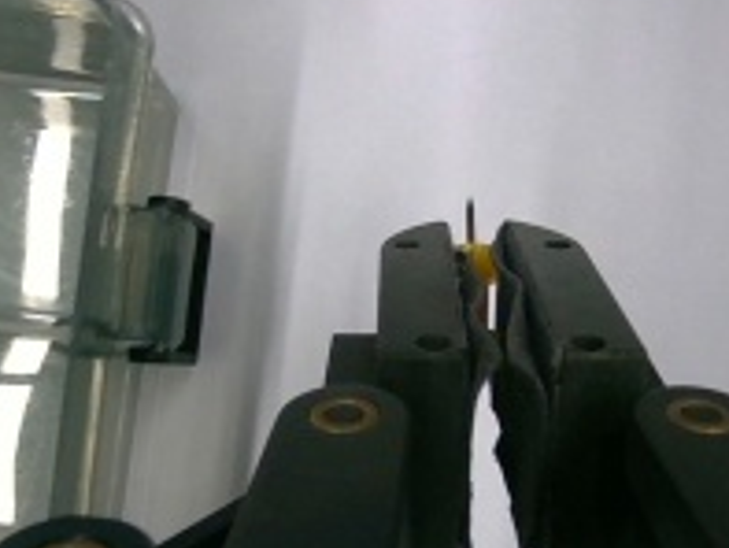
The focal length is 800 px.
which nearer the spot at (x=345, y=435) vs the spot at (x=186, y=105): the spot at (x=345, y=435)
depth of the spot at (x=16, y=279): 15.5 cm
estimated depth of the spot at (x=727, y=75): 15.8 cm
